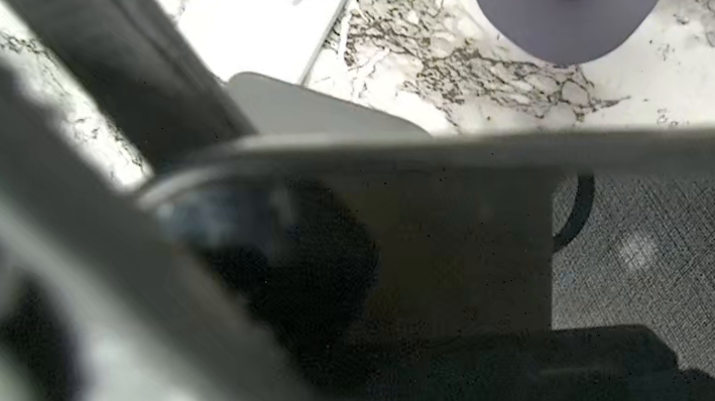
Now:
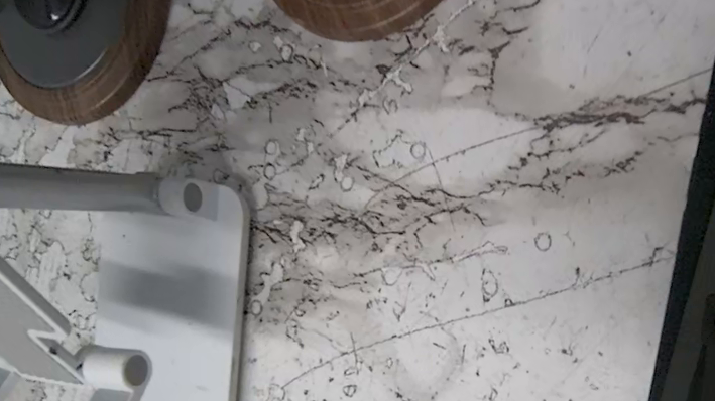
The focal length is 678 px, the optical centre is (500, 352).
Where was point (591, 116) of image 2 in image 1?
out of view
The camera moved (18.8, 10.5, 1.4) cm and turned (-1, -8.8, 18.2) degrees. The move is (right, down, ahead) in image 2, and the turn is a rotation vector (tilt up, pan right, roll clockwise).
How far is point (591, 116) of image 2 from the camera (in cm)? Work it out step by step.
In image 1: out of view, so can't triangulate
Depth ≈ 21.2 cm
